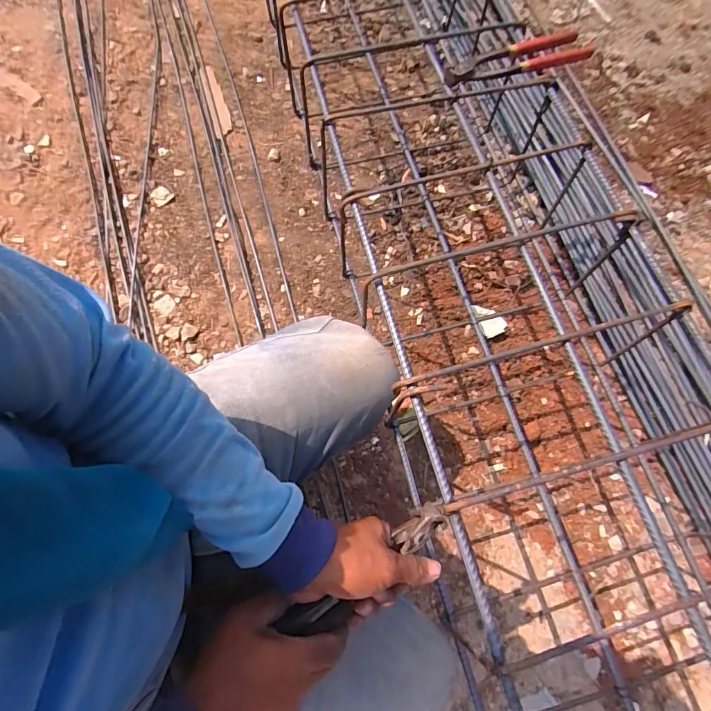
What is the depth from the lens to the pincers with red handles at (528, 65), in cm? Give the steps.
Opposite edges: (444, 82), (590, 46)
Actual size across the view ~ 21.2 cm
Size in pixels = sqrt((590 - 444)**2 + (82 - 46)**2) = 150 px
Focal length ~ 410 px
Depth = focal length * actual size / size in pixels = 410 * 21.2 / 150 = 57.9 cm
